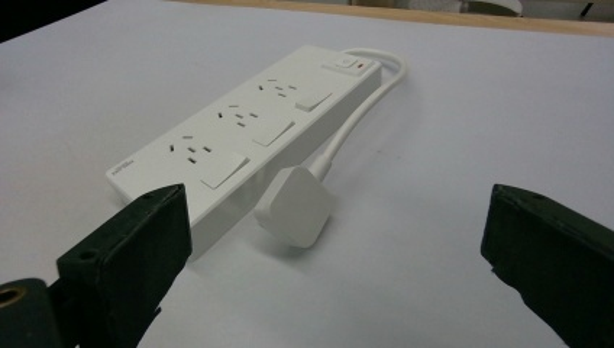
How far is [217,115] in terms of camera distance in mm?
235

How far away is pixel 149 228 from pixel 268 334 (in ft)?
0.322

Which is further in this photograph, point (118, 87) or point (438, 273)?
point (118, 87)

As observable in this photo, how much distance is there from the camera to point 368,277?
16.0 cm

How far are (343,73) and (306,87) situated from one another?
3.6 cm

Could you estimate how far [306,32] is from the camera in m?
0.390

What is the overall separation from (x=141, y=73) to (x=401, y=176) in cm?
31.6

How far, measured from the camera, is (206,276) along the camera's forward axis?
17.0cm

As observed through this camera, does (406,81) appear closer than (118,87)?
Yes

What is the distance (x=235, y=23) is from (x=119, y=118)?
8.92 inches

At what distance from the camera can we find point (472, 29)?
0.346 m

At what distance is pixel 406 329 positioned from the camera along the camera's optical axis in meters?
0.141

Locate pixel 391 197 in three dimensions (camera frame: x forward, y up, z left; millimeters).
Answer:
(195, -14, -53)

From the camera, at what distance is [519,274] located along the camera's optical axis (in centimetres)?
7.9

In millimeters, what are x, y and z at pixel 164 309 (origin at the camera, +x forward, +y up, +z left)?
(159, -69, 72)

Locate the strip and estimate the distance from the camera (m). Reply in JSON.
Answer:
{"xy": [254, 123], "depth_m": 0.223}

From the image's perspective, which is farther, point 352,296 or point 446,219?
point 446,219

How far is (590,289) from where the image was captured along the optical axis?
0.204 ft
